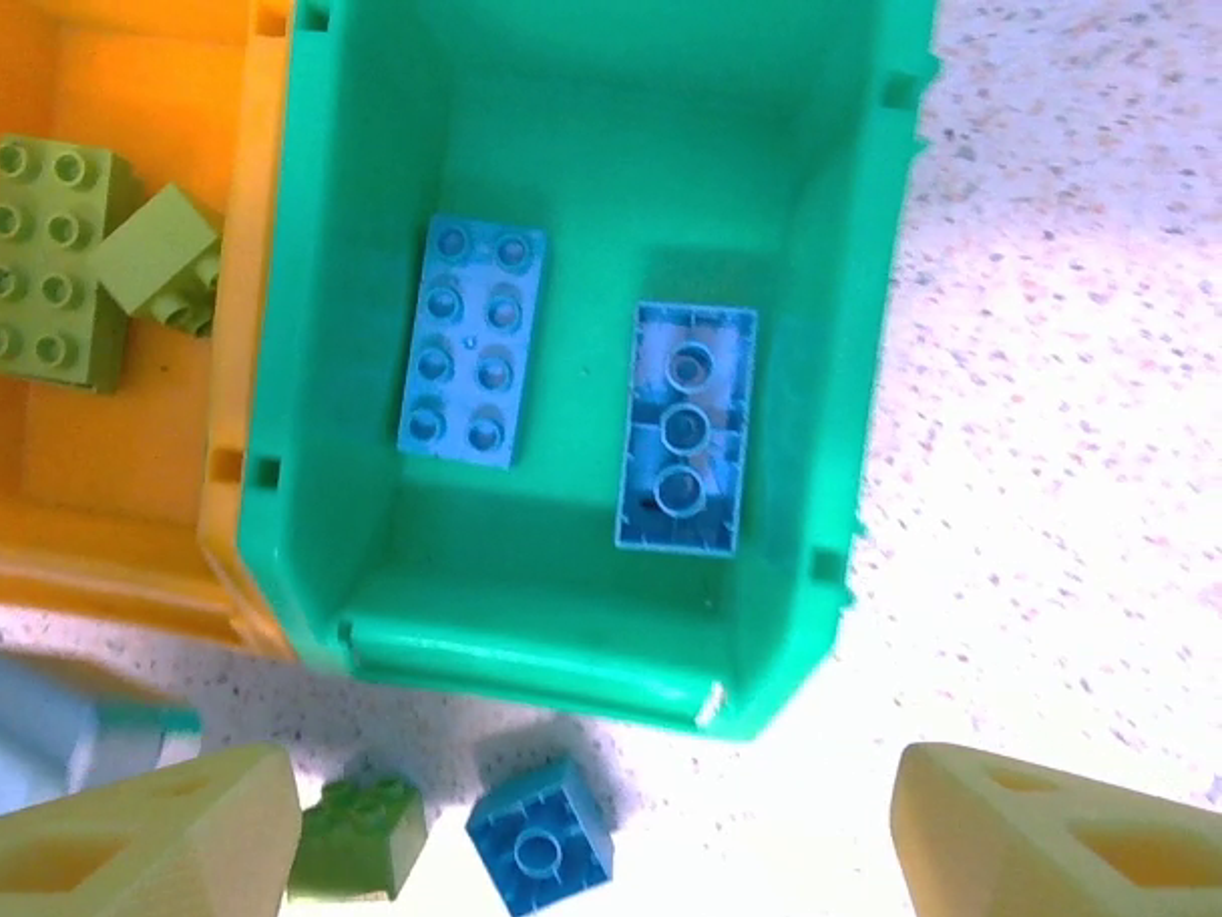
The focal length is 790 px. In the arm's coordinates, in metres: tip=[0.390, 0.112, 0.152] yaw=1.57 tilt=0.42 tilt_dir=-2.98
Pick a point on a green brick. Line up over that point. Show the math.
Green brick: pixel (49, 322)
Spot straight below the gripper: (625, 588)
Gap right in the image ≈ -0.156 m
Gap up in the image ≈ 0.078 m
Image right, in the arm's axes = (cos(yaw), sin(yaw)) = (cos(1.57), sin(1.57)) = (0.001, 1.000)
Image up, in the arm's axes = (-sin(yaw), cos(yaw)) = (-1.000, 0.001)
Move = gap right × image right + gap up × image up = -0.156 × (0.001, 1.000) + 0.078 × (-1.000, 0.001) = (-0.078, -0.156) m
New position = tip + move = (0.390, 0.112) + (-0.078, -0.156) = (0.312, -0.044) m
Length of the move = √((-0.078)² + (-0.156)²) = 0.174 m
Lined up before the move (within 0.02 m)? 0.174 ≥ 0.02, so no
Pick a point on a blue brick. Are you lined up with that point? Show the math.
Blue brick: pixel (692, 350)
Spot straight below the gripper: (625, 588)
Gap right in the image ≈ 0.019 m
Gap up in the image ≈ 0.066 m
Image right, in the arm's axes = (cos(yaw), sin(yaw)) = (cos(1.57), sin(1.57)) = (0.001, 1.000)
Image up, in the arm's axes = (-sin(yaw), cos(yaw)) = (-1.000, 0.001)
Move = gap right × image right + gap up × image up = 0.019 × (0.001, 1.000) + 0.066 × (-1.000, 0.001) = (-0.066, 0.019) m
New position = tip + move = (0.390, 0.112) + (-0.066, 0.019) = (0.324, 0.131) m
Length of the move = √((-0.066)² + 0.019²) = 0.069 m
Lined up (within 0.02 m)? 0.069 ≥ 0.02, so no
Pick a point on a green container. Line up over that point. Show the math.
Green container: pixel (710, 151)
Spot straight below the gripper: (625, 588)
Gap right in the image ≈ 0.026 m
Gap up in the image ≈ 0.123 m
Image right, in the arm's axes = (cos(yaw), sin(yaw)) = (cos(1.57), sin(1.57)) = (0.001, 1.000)
Image up, in the arm's axes = (-sin(yaw), cos(yaw)) = (-1.000, 0.001)
Move = gap right × image right + gap up × image up = 0.026 × (0.001, 1.000) + 0.123 × (-1.000, 0.001) = (-0.123, 0.026) m
New position = tip + move = (0.390, 0.112) + (-0.123, 0.026) = (0.267, 0.138) m
Length of the move = √((-0.123)² + 0.026²) = 0.126 m
Lined up before the move (within 0.02 m)? 0.126 ≥ 0.02, so no
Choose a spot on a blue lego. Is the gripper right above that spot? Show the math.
Blue lego: pixel (541, 835)
Spot straight below the gripper: (625, 588)
Gap right in the image ≈ -0.023 m
Gap up in the image ≈ -0.067 m
Image right, in the arm's axes = (cos(yaw), sin(yaw)) = (cos(1.57), sin(1.57)) = (0.001, 1.000)
Image up, in the arm's axes = (-sin(yaw), cos(yaw)) = (-1.000, 0.001)
Move = gap right × image right + gap up × image up = -0.023 × (0.001, 1.000) + (-0.067) × (-1.000, 0.001) = (0.067, -0.023) m
New position = tip + move = (0.390, 0.112) + (0.067, -0.023) = (0.457, 0.089) m
Length of the move = √(0.067² + (-0.023)²) = 0.071 m
Lined up (within 0.02 m)? 0.071 ≥ 0.02, so no
